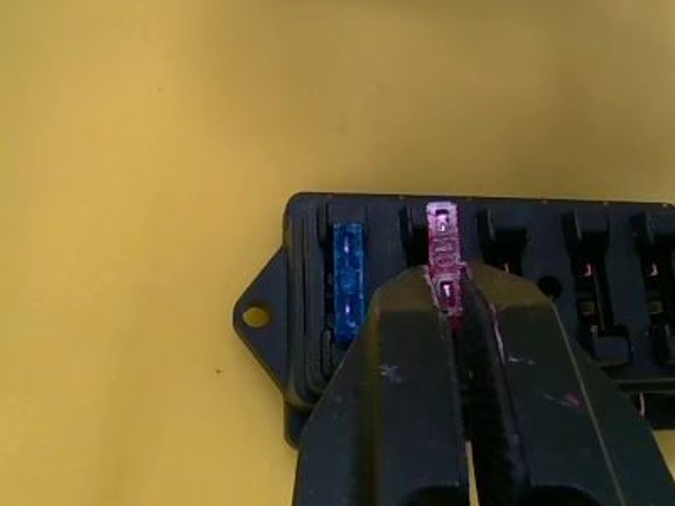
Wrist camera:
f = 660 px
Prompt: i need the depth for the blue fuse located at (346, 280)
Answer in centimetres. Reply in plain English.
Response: 10.9 centimetres from the camera.

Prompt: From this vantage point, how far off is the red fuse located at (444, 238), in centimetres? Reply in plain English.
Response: Looks like 10.1 centimetres.

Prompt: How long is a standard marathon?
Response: About 42.2 kilometres

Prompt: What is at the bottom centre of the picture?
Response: Dark gripper jaws

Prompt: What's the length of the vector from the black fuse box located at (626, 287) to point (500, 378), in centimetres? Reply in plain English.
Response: My estimate is 6.6 centimetres.

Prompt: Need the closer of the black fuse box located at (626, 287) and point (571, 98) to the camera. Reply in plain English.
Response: Going with the black fuse box located at (626, 287).

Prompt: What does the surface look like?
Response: It is a plain yellow surface.

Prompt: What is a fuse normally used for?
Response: Protecting a circuit from excess current

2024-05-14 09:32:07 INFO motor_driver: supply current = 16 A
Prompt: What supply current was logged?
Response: The logged supply current was 16 A.

